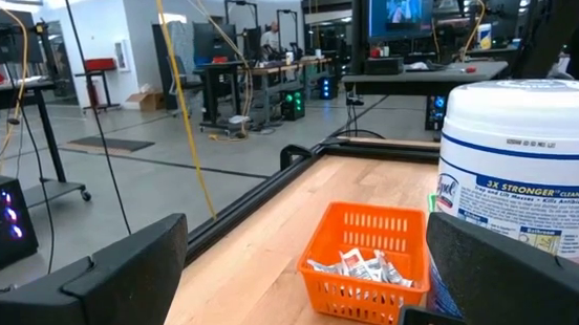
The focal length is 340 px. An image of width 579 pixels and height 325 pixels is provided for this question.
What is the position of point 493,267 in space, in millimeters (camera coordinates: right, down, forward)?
(47, 24, 80)

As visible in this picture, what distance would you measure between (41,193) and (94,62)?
3426mm

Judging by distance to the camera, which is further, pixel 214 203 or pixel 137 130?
pixel 137 130

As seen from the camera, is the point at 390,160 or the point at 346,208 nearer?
the point at 346,208

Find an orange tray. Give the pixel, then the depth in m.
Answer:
(366, 263), 0.367 m

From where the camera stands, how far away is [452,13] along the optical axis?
3671mm

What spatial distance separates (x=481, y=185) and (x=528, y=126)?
0.127 ft

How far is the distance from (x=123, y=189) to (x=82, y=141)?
68.80 inches

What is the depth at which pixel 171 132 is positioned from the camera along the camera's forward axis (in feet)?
12.55

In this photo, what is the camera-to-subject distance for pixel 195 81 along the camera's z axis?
416.6 centimetres

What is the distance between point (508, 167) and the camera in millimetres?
187

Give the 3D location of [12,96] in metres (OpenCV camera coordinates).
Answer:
(-1.521, -0.359, 1.777)

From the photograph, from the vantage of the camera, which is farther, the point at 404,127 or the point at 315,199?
the point at 404,127

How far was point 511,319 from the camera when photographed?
0.07m

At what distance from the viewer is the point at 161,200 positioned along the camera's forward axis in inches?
84.49

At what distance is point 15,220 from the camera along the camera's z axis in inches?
63.73

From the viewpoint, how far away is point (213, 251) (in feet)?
1.45

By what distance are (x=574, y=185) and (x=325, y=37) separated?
4.93m
